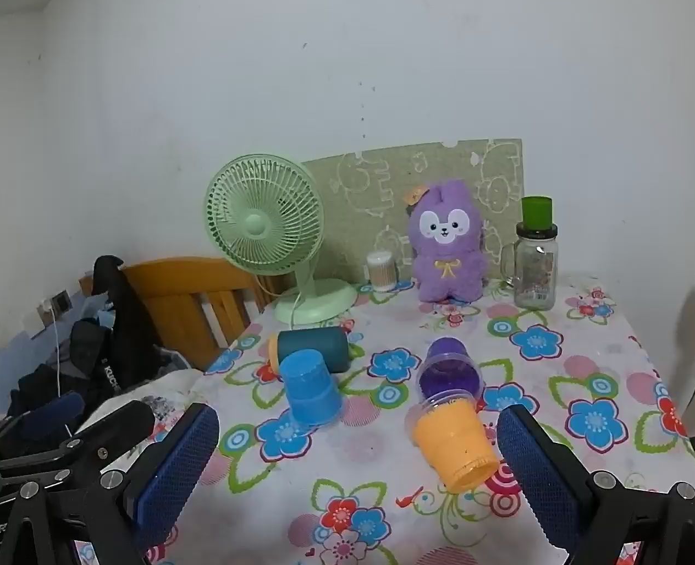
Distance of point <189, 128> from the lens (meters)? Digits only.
0.727

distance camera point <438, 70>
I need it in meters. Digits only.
0.534

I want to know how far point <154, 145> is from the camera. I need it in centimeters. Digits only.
77.6

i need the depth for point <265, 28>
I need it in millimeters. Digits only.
576

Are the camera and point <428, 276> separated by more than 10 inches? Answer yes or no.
Yes.

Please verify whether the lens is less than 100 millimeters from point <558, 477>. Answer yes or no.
Yes.

